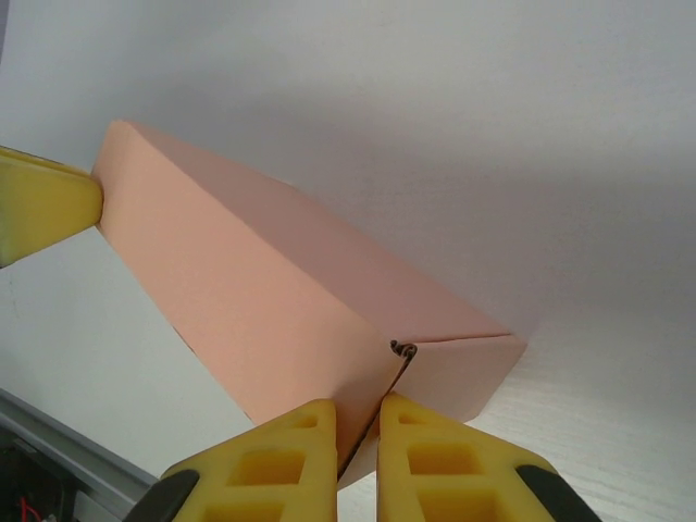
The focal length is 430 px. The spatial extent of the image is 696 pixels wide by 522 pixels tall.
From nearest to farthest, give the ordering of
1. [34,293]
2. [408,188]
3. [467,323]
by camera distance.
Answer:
1. [467,323]
2. [408,188]
3. [34,293]

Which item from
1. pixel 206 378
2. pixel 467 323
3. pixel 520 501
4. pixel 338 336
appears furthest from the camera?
pixel 206 378

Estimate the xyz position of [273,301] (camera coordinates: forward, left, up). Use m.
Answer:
(0.111, 0.020, -0.011)

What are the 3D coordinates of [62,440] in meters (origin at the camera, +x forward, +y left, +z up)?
(0.363, 0.248, -0.156)

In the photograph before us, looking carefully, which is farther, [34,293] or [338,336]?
[34,293]

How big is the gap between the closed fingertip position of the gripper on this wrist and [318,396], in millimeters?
11

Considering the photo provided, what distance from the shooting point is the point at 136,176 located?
0.554 ft

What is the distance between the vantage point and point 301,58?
0.248m

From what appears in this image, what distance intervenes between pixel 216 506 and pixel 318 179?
190mm

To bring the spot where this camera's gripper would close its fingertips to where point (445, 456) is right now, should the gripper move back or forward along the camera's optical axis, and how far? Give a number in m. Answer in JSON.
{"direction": "back", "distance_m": 0.022}

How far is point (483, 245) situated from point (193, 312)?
0.117 m

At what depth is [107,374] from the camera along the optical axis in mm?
326

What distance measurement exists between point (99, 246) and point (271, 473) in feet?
1.127

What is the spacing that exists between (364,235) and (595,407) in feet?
0.389

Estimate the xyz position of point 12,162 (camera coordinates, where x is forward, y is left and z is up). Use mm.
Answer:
(161, 130, 37)

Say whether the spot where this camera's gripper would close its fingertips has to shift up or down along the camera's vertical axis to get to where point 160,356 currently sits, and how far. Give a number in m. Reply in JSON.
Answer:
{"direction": "down", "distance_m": 0.030}

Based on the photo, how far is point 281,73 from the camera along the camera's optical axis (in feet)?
0.840

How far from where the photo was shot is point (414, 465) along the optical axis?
7.1 cm

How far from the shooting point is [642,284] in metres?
0.146

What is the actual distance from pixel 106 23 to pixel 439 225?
1.276 feet

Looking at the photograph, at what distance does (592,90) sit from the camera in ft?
0.532

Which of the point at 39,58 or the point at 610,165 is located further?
the point at 39,58

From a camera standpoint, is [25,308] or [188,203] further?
[25,308]

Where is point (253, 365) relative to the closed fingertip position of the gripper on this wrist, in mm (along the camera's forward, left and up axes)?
(20, 27, 7)

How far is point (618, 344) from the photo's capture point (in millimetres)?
148

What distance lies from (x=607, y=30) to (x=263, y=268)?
0.522 ft

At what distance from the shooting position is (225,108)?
281 mm
